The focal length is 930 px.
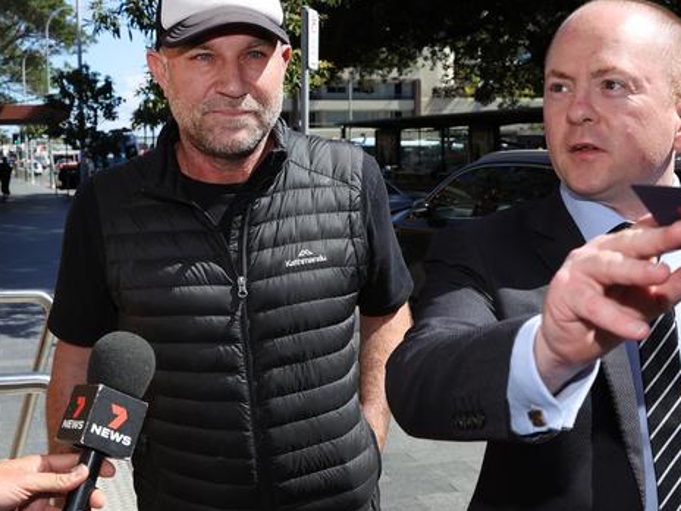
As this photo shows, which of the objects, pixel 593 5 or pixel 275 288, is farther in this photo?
pixel 275 288

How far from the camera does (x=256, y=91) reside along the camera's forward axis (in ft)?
7.54

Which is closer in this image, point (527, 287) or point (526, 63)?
point (527, 287)

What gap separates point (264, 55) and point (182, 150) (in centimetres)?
32

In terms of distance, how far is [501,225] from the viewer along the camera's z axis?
184 cm

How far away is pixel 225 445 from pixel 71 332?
1.65 feet

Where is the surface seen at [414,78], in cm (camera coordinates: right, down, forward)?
(595, -1420, 7521)

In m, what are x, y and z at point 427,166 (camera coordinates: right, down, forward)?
(2.18, -2.21, 23.33)

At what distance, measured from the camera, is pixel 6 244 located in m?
17.8

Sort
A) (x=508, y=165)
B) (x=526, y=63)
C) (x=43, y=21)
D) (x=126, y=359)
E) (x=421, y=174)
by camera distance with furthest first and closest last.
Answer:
(x=43, y=21) → (x=526, y=63) → (x=421, y=174) → (x=508, y=165) → (x=126, y=359)

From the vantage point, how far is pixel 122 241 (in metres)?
2.26

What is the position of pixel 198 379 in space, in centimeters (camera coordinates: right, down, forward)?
(-33, 29, 217)

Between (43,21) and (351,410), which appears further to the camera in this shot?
(43,21)

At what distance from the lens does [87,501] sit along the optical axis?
54.9 inches

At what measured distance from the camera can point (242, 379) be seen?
217 centimetres

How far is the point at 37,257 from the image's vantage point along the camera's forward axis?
15664 millimetres

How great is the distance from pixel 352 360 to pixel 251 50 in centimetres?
81

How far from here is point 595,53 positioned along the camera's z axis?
164 centimetres

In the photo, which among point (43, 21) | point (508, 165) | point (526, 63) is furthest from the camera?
point (43, 21)

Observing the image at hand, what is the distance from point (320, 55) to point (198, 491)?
65.9 feet

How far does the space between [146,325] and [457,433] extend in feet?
3.34

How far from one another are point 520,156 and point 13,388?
239 inches

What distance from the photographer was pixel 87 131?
28502 millimetres
